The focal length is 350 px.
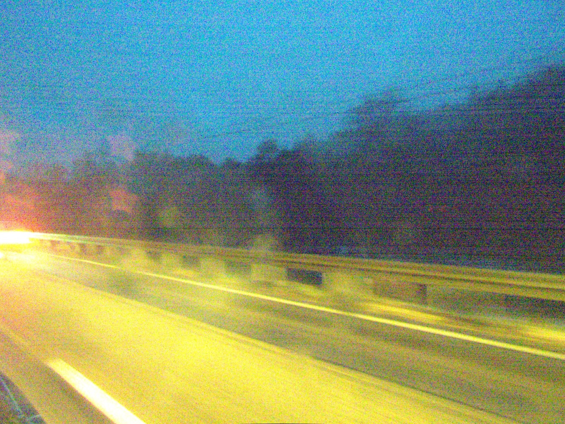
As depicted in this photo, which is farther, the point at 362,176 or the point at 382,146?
the point at 382,146

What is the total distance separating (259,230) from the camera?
5599 centimetres

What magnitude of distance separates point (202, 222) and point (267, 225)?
15.1 metres

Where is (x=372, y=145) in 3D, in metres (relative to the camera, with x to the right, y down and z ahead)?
(7.38, -5.34, 28.92)

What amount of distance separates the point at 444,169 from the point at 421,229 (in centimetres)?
693

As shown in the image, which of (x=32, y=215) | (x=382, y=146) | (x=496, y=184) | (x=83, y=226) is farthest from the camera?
(x=32, y=215)

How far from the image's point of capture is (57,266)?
417 inches

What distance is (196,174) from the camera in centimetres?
6650

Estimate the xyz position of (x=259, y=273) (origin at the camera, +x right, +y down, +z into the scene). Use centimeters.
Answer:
(-176, 455, 2685)

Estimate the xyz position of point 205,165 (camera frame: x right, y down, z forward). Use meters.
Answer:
(-14.85, -8.69, 67.72)

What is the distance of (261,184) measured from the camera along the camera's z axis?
56.4 m

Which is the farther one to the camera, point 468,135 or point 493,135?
point 468,135

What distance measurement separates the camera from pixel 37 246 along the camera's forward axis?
12441 mm

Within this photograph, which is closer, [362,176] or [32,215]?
[362,176]

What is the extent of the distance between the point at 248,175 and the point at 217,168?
5591mm

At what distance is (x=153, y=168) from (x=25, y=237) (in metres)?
67.8

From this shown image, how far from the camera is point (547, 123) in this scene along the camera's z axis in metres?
21.4

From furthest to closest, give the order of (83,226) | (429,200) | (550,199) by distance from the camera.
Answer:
(83,226) > (429,200) > (550,199)

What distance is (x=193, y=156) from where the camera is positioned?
65.5m

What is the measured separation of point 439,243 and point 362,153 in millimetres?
13418

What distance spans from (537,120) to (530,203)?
17.0 ft

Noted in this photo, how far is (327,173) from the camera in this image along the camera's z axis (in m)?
33.8

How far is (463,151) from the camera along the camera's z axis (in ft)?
86.9
